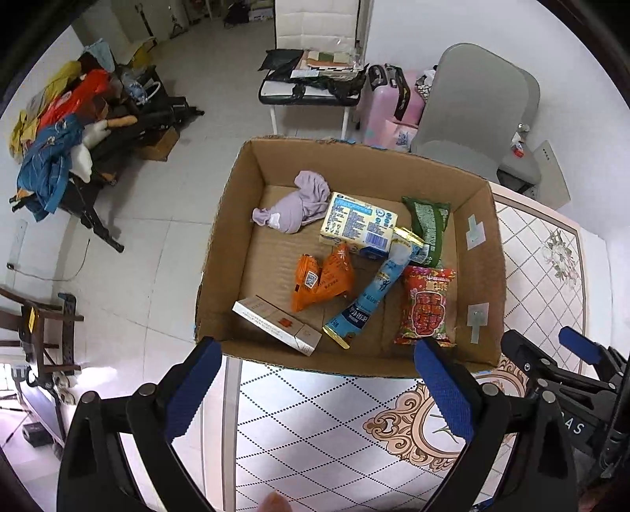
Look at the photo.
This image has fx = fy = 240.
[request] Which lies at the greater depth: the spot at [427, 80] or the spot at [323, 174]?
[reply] the spot at [427, 80]
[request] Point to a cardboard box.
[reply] [478, 252]
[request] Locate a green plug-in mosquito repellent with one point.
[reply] No green plug-in mosquito repellent in view, so I can't say.
